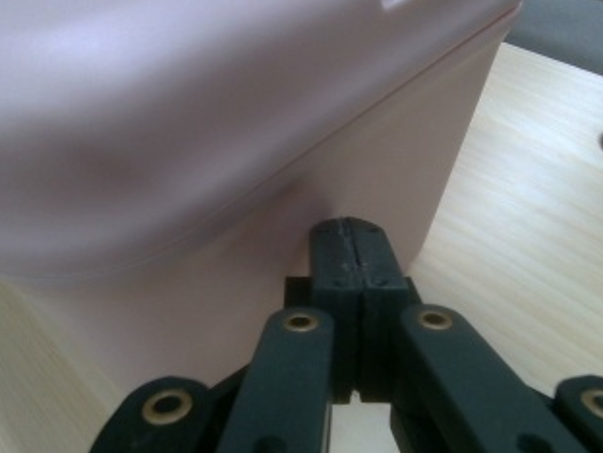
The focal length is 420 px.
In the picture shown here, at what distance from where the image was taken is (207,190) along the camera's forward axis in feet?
0.238

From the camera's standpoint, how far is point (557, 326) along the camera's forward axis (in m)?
0.190

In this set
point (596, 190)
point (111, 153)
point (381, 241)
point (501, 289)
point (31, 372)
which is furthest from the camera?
point (596, 190)

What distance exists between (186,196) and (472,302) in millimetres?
166

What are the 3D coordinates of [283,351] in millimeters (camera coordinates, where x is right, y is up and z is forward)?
(-3, -19, 64)

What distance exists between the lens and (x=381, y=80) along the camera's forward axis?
0.090 metres

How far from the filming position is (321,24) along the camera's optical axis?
0.076 m

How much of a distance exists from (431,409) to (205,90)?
0.060 meters

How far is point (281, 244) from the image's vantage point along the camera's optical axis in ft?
0.322

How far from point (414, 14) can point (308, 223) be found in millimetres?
53

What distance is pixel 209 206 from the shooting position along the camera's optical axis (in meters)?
0.073

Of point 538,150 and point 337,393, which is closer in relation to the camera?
point 337,393

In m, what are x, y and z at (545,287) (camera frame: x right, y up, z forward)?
(0.119, -0.030, 0.203)

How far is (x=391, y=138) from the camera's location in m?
0.114

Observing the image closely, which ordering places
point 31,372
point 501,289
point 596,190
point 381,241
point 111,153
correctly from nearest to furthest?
point 111,153 → point 381,241 → point 31,372 → point 501,289 → point 596,190

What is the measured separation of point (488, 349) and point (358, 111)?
0.174 ft

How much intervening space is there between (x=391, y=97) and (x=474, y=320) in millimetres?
134

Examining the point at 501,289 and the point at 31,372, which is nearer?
the point at 31,372

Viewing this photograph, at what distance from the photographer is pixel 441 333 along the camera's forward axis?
6.7 centimetres

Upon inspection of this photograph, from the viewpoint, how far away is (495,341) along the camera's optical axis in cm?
18.5

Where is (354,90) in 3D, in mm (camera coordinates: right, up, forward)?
(11, 28, 86)

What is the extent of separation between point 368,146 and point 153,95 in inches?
2.17
